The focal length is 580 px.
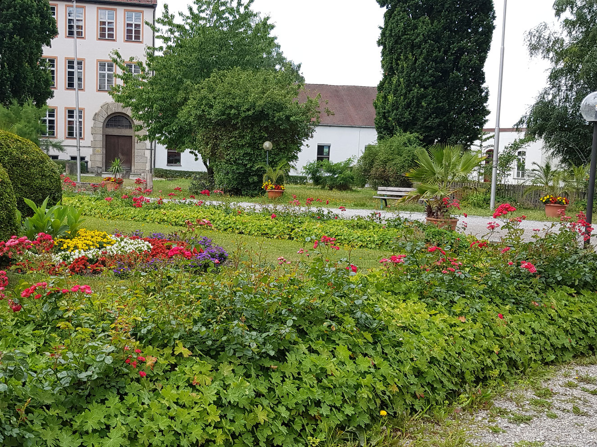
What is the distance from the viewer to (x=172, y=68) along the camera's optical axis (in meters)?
22.3

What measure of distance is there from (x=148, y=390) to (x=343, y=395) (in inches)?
45.7

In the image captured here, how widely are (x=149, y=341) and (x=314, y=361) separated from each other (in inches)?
37.8

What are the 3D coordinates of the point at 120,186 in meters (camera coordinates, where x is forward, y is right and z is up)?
(18.33, -5.75, 1.18)

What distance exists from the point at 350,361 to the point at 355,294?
0.69 metres

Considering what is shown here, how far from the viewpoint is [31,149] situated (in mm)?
8968

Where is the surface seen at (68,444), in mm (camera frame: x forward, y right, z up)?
(2370, -964, -931)

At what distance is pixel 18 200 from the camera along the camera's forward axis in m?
8.48

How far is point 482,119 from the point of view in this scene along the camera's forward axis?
85.1 feet

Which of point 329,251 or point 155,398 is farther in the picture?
point 329,251

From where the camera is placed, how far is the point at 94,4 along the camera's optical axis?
32.8 meters

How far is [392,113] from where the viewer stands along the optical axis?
26.3 m

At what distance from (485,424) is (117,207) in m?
11.3

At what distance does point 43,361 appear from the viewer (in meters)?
2.66

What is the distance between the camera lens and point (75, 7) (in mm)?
29427

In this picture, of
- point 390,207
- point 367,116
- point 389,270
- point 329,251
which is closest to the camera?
point 389,270

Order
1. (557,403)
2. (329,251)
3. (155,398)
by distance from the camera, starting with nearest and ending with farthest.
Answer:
(155,398), (557,403), (329,251)

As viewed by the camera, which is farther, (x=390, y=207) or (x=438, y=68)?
(x=438, y=68)

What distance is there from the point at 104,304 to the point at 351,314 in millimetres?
1640

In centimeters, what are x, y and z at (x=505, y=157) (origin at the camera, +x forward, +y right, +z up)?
(2530, 868, 280)

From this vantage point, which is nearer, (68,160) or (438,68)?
(438,68)

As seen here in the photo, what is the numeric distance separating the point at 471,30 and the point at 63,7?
2262 centimetres

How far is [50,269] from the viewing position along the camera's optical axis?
13.2 ft
